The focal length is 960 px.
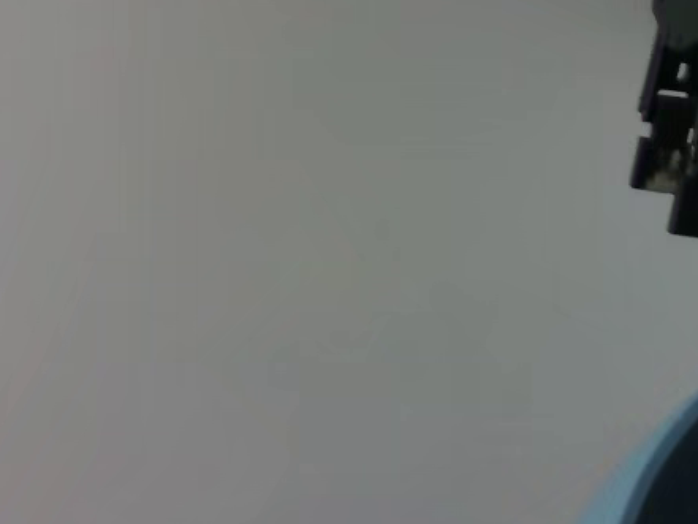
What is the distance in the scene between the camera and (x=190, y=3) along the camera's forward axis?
0.681m

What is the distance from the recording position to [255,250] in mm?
554

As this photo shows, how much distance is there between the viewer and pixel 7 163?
1.862 feet

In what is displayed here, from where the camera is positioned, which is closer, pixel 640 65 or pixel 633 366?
pixel 633 366

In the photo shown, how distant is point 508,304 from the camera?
55.6 cm

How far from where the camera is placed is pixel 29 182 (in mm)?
561

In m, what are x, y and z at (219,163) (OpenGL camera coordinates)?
(-0.080, 0.061, -0.590)

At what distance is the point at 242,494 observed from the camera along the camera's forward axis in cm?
46.2

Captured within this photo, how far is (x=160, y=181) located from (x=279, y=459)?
0.194 m

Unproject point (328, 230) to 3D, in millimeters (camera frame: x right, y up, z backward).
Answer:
(-12, 19, -571)

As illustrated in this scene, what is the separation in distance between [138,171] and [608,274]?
286mm

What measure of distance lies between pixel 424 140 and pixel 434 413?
202 mm

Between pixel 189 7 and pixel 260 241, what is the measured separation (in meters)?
0.217

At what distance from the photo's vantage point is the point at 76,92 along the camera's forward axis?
61.1 centimetres

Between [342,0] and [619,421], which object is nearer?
[619,421]

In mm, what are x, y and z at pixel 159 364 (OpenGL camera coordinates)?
(-99, -54, -499)

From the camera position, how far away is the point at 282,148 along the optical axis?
606 mm

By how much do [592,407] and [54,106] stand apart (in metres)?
0.368

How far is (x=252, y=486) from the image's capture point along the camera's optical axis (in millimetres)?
465

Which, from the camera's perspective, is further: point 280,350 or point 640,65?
point 640,65

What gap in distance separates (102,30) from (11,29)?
60mm
